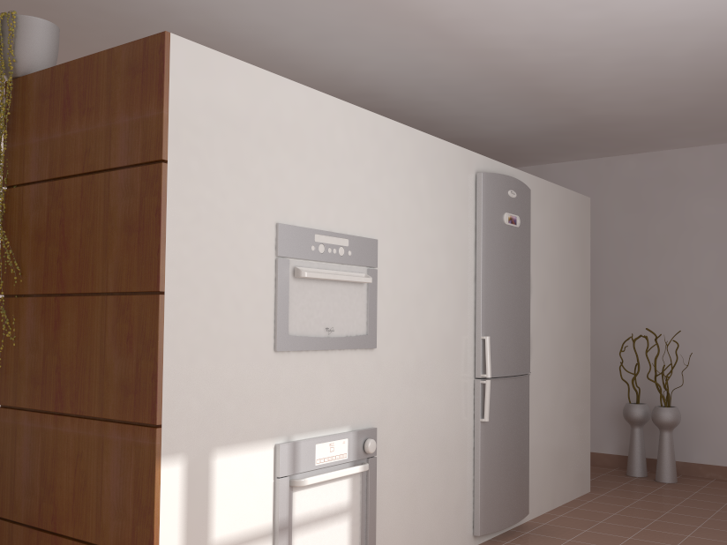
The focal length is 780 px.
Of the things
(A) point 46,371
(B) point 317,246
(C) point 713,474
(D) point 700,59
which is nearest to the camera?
(A) point 46,371

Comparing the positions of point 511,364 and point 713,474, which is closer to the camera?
point 511,364

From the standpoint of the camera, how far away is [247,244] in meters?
2.66

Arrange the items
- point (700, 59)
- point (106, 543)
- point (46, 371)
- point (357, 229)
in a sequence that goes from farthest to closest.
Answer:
point (700, 59) → point (357, 229) → point (46, 371) → point (106, 543)

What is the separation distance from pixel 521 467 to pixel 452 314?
1.07m

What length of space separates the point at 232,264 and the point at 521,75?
2.42 metres

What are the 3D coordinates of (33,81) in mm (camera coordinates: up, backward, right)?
(682, -2825, -1182)

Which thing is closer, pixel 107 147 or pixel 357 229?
pixel 107 147

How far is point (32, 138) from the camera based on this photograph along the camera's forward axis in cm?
281

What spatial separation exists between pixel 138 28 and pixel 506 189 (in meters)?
2.00

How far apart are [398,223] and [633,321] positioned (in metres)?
3.45

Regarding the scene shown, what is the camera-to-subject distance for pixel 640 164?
6.22 m

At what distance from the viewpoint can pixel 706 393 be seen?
5.82m

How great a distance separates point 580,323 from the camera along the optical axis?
5161mm

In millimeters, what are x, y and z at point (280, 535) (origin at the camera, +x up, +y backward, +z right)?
(-921, -2714, -292)

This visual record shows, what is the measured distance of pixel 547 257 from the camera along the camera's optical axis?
187 inches

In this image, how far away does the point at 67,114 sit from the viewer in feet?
8.82

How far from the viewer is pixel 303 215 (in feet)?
9.53

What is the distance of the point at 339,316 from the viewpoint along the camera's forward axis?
3049 millimetres

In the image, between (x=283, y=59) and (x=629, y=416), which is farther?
(x=629, y=416)

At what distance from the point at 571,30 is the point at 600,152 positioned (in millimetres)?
2687

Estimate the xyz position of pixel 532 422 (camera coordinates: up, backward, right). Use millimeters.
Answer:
(-872, -4508, 980)

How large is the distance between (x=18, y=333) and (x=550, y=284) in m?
3.09
